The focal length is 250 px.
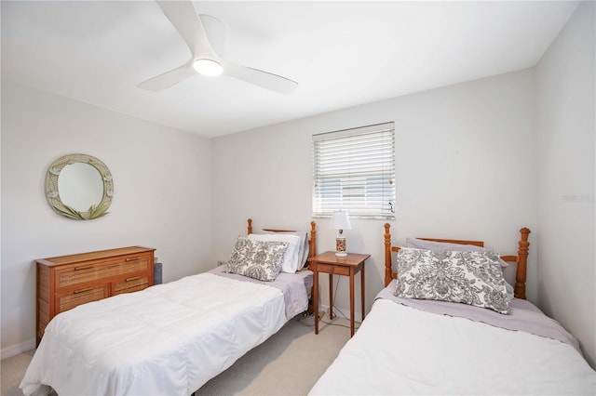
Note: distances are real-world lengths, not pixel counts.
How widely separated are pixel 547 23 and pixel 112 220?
423 centimetres

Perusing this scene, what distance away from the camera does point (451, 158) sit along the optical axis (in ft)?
7.77

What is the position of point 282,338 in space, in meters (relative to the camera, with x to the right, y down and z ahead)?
(-0.15, 1.40, 2.48)

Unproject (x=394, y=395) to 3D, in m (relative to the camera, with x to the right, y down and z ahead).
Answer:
(0.37, 0.76, 0.97)

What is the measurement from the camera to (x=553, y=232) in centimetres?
177

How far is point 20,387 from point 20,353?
3.34 ft

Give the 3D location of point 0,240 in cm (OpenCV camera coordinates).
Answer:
(-263, 38, 222)

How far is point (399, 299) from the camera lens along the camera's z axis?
192cm

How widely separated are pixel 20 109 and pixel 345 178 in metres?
3.26

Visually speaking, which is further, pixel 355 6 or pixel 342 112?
pixel 342 112

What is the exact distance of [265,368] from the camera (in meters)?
2.04

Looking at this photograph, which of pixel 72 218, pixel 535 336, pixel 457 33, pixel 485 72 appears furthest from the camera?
pixel 72 218

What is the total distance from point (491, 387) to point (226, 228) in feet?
11.6

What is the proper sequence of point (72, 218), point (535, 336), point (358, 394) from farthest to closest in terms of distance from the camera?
point (72, 218)
point (535, 336)
point (358, 394)

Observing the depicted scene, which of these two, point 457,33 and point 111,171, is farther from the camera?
point 111,171

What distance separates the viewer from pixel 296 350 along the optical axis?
2.28 metres

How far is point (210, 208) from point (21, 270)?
2220 mm

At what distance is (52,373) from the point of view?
1499mm

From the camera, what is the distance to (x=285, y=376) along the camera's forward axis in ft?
6.40

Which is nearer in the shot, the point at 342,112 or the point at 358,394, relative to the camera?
the point at 358,394

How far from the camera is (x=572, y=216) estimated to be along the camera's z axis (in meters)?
1.52

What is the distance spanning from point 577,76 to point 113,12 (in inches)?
107

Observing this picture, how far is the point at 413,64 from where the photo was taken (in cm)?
201
